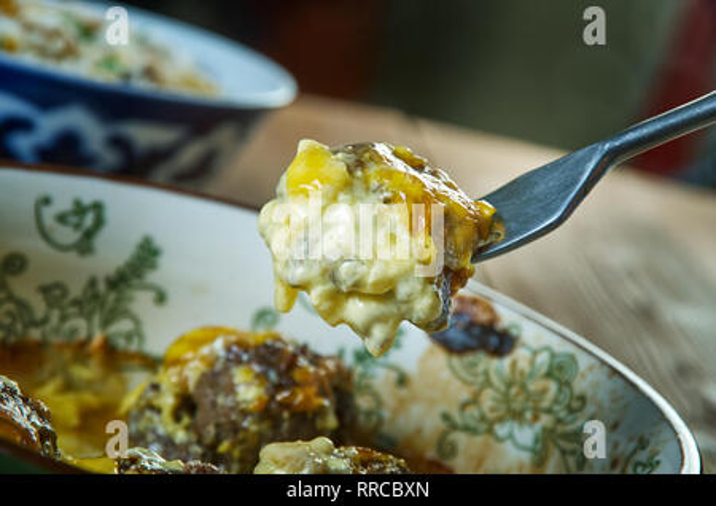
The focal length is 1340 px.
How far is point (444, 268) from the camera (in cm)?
24.7
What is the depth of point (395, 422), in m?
0.32
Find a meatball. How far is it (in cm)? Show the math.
Position in the image: (239, 398)
Edge pixels: (129, 411), (350, 385)
Apparent span = √((350 - 129)² + (411 - 385)²) = 223 px
True span ≈ 4.8 cm
Distance = focal length × true span / apparent span = 1340 × 4.8 / 223 = 28.8 cm
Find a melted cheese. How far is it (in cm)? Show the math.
Position in the image: (393, 244)
Edge pixels: (263, 209), (473, 269)
Apparent span = √((473 - 263)² + (269 - 209)²) = 218 px
True span ≈ 4.0 cm
Distance = focal length × true span / apparent span = 1340 × 4.0 / 218 = 24.6 cm
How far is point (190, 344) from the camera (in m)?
0.30
